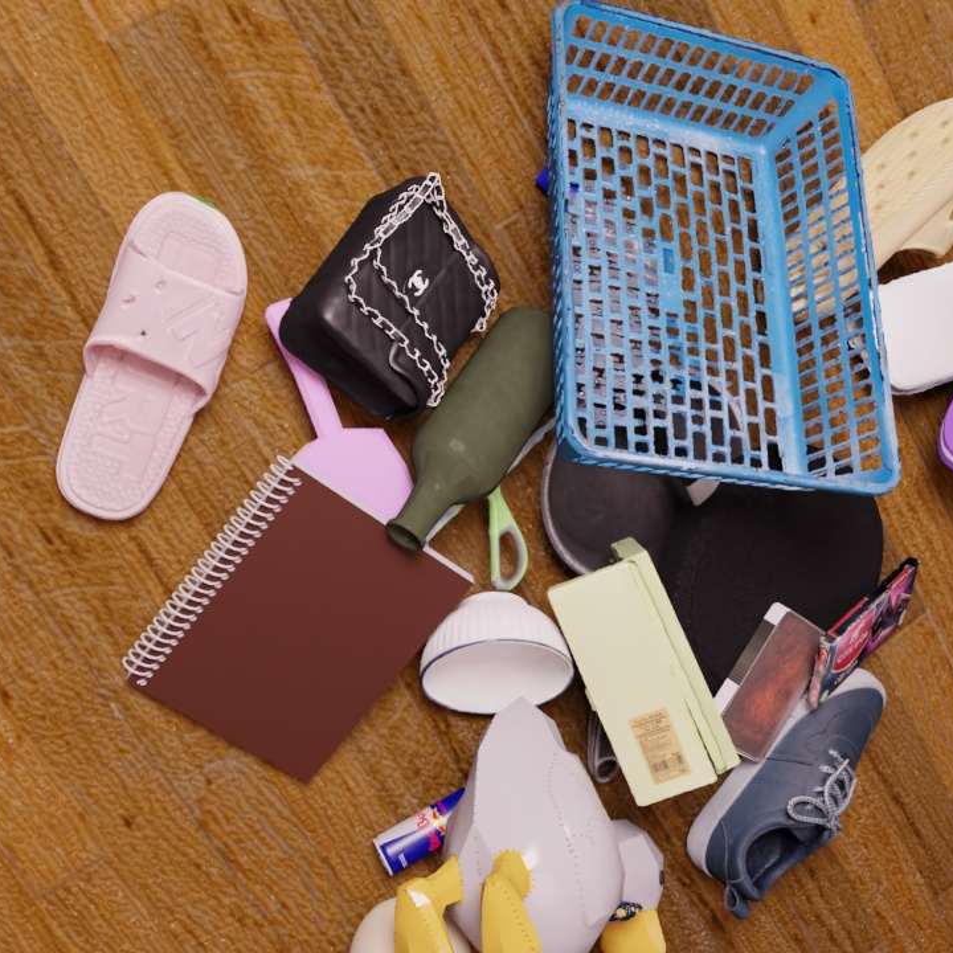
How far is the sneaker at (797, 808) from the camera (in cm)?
103.3
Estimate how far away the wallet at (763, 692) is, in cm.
100.7
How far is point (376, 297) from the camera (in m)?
0.807
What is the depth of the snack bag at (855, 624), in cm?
103.7
